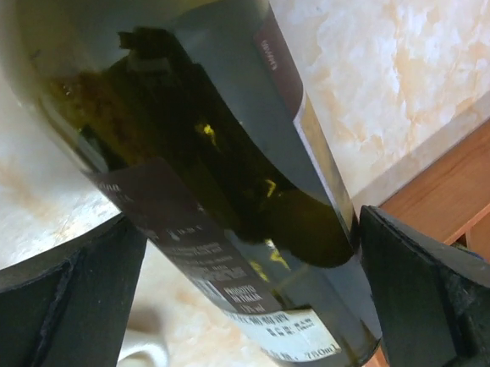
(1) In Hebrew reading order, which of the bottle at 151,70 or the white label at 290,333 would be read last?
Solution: the bottle
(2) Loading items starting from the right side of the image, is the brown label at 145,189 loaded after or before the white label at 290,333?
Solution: after
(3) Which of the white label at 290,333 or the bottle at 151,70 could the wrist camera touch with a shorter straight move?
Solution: the bottle
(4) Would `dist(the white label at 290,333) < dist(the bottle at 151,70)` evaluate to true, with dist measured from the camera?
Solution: no
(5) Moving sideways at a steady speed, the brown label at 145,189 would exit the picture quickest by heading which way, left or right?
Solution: left
